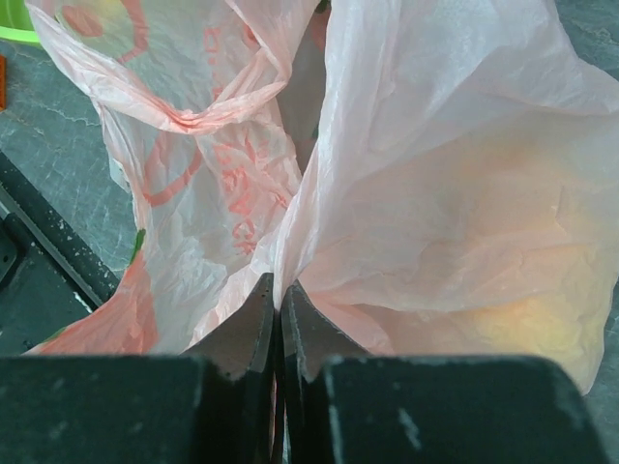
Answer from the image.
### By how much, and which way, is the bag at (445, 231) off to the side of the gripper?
Right by 8.6 centimetres

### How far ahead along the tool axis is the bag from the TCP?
5.7 centimetres

